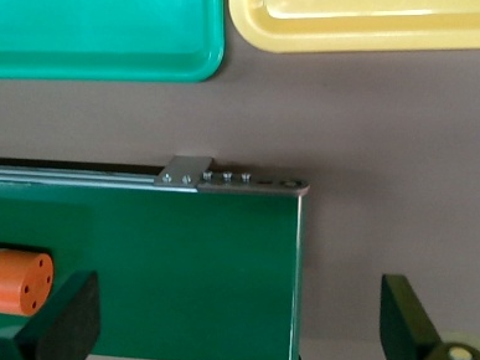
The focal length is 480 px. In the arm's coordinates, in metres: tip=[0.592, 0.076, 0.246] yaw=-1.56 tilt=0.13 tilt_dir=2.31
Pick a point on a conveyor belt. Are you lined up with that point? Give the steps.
Conveyor belt: at (124, 235)
Going straight down, the gripper lands at: (287, 124)
Gap right in the picture ≈ -0.122 m
Gap up in the picture ≈ -0.074 m
Picture right, in the arm's axes = (cos(yaw), sin(yaw)) = (cos(-1.56), sin(-1.56)) = (0.011, -1.000)
Picture up, in the arm's axes = (-sin(yaw), cos(yaw)) = (1.000, 0.011)
Move = gap right × picture right + gap up × picture up = -0.122 × (0.011, -1.000) + (-0.074) × (1.000, 0.011) = (-0.075, 0.121) m
Goal = tip + move = (0.592, 0.076) + (-0.075, 0.121) = (0.517, 0.197) m
Distance to move = √((-0.075)² + 0.121²) = 0.142 m
Lined up (within 0.02 m)? 0.142 ≥ 0.02, so no
